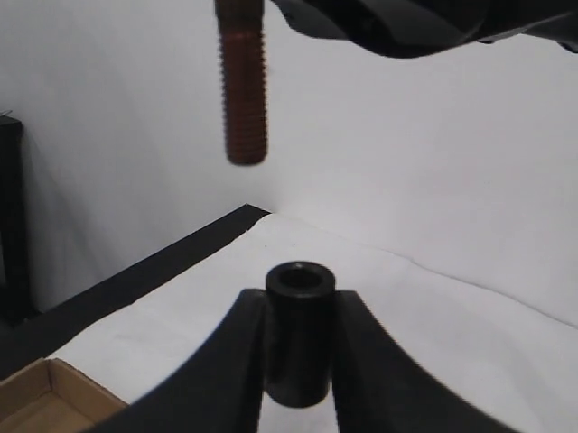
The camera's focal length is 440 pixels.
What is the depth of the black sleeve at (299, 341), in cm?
10.8
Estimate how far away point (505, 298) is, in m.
0.737
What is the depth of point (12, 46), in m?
1.097
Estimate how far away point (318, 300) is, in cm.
10.1
